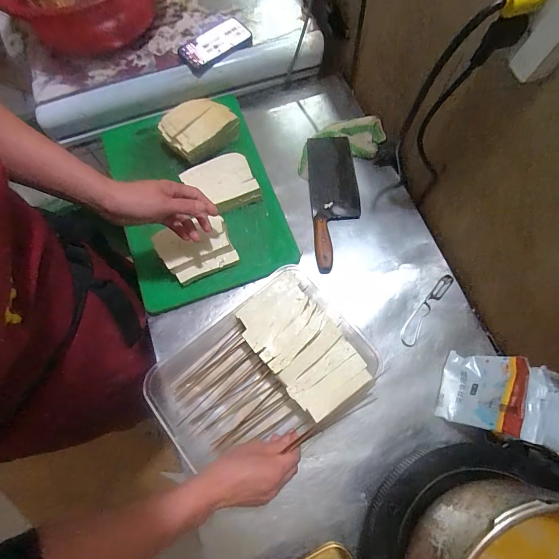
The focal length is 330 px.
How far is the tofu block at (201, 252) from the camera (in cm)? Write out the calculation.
Opposite edges: (157, 255), (226, 224)
True size ~ 14.5 cm
Size in the image = sqrt((226 - 157)**2 + (255 - 224)**2) = 76 px
Distance from the camera = focal length * true size / size in the image = 330 * 14.5 / 76 = 63.0 cm
